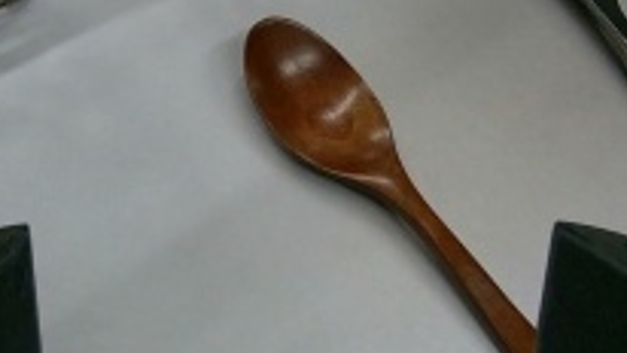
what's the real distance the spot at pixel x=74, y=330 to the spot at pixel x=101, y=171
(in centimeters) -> 5.3 cm
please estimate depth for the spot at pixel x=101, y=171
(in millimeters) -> 210 mm
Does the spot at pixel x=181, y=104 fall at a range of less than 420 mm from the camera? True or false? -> true
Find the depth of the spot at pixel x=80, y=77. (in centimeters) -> 22.5 cm
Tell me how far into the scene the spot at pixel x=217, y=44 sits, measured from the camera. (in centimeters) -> 24.8 cm
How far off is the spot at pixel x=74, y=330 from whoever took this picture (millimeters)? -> 183 mm
